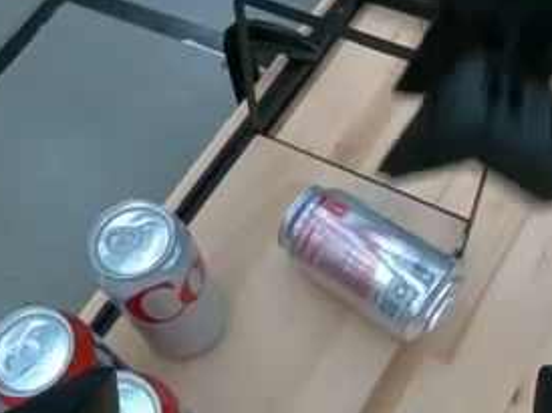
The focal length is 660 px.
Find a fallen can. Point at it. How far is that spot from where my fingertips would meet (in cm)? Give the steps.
Where the fingertips would meet: at (328, 396), depth ≈ 11.0 cm
Fallen can: at (369, 262), depth ≈ 43.5 cm
Ahead = object depth − fingertip depth = 43.5 − 11.0 = 32.5 cm
Right of the fingertips ≈ 5.7 cm
Down from the fingertips ≈ -3.2 cm
Total distance = √(ahead² + right² + down²) = √(32.5² + 5.7² + (-3.2)²) = 33.2 cm
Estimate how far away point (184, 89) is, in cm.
177.5
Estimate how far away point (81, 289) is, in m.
1.551
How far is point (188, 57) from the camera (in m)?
1.824
